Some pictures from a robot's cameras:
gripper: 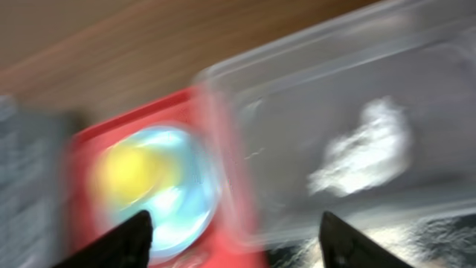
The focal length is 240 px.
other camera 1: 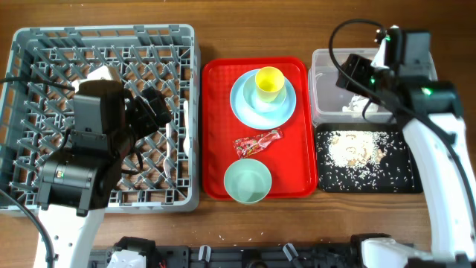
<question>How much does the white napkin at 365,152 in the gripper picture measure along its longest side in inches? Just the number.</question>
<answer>4.9</answer>
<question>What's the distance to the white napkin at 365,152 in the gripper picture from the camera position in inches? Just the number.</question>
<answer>11.2</answer>
